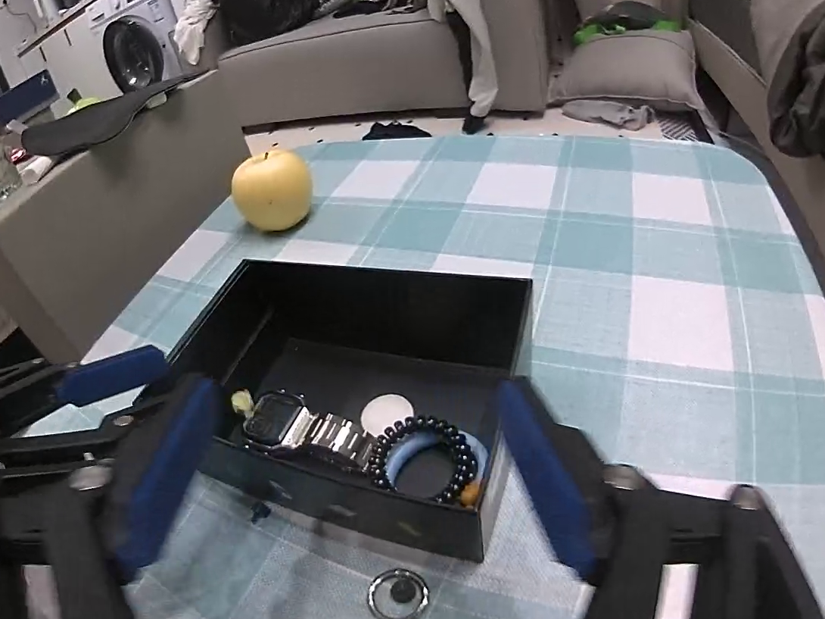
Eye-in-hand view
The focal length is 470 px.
As seen in the frame, should the white washing machine at column 133, row 21 be carried up or down to reach the yellow apple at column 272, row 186?
A. down
B. up
A
The black box at column 339, row 336 is the destination. Which way should the white washing machine at column 133, row 21 be pushed: left or right?
A. left
B. right
B
With the gripper camera view in mind, would the yellow apple be wider than 20 cm?
A. Yes
B. No
B
Would getting the yellow apple to the white washing machine at column 133, row 21 involve moving it closer to the camera or farther from the camera?
A. closer
B. farther
B
Does the white washing machine at column 133, row 21 have to move farther from or closer to the camera to get to the black box at column 339, row 336?
A. farther
B. closer
B
The yellow apple stays where it is. Does the white washing machine at column 133, row 21 need to be moved left or right to reach it?
A. left
B. right
B
When the white washing machine at column 133, row 21 is moved to the black box at column 339, row 336, is the motion up or down in the image?
A. down
B. up
A
